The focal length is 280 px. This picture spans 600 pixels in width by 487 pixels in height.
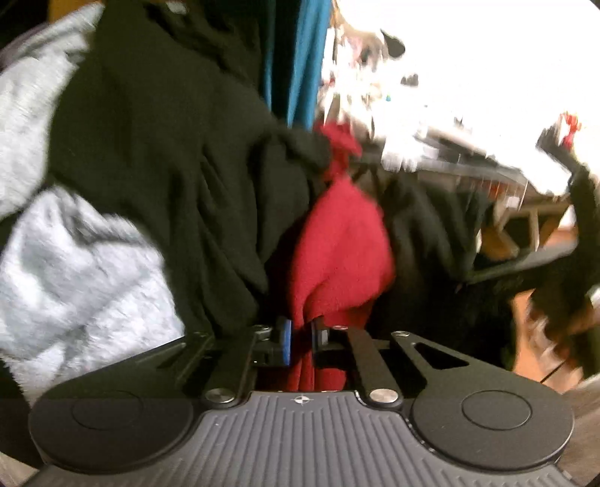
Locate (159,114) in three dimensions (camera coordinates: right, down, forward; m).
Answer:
(-0.092, -0.086, 0.150)

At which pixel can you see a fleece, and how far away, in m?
(75, 262), 0.120 m

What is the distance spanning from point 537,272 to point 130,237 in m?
0.277

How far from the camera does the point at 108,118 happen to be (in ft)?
0.460

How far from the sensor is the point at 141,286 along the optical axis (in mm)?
133

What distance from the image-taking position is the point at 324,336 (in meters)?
0.105

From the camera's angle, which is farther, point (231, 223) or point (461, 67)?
point (461, 67)

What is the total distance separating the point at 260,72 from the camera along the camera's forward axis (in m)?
0.298

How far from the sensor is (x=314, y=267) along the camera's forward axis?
192 mm

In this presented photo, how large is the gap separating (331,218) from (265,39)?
0.783 ft

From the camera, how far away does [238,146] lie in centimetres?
19.3

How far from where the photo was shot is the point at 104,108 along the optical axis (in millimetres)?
142

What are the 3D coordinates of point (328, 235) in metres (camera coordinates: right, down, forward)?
(0.020, -0.009, 0.212)

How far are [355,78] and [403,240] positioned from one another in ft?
2.362

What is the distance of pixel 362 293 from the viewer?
0.630 feet

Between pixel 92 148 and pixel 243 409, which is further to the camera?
pixel 92 148

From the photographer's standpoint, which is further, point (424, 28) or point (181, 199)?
point (424, 28)

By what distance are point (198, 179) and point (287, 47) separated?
0.238 meters
